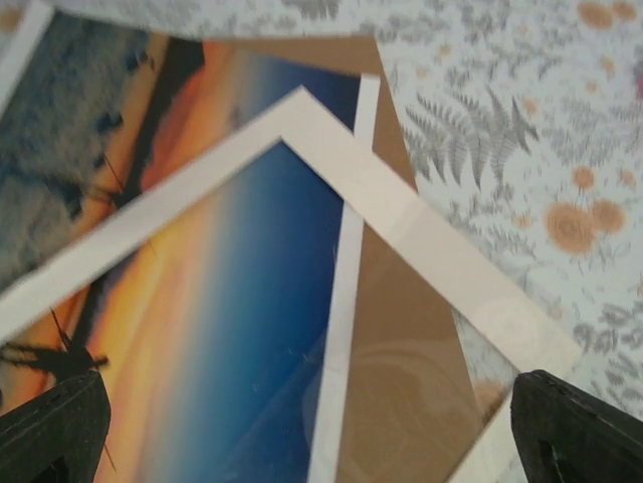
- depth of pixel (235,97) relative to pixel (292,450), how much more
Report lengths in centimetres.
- approximately 8.2 centimetres
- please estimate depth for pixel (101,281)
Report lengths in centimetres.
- approximately 28.3 centimetres
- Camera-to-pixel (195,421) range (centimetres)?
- approximately 26.6 centimetres
